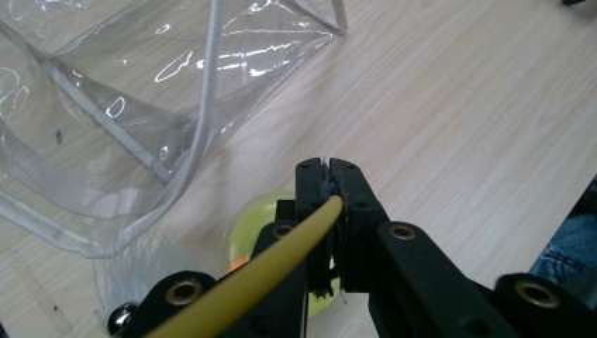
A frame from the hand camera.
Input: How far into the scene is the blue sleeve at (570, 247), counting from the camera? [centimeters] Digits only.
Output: 31.6
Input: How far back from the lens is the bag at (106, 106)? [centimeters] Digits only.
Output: 30.1
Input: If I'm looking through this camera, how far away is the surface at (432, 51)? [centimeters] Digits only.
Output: 33.7
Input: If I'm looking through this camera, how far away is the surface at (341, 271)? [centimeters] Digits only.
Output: 8.4
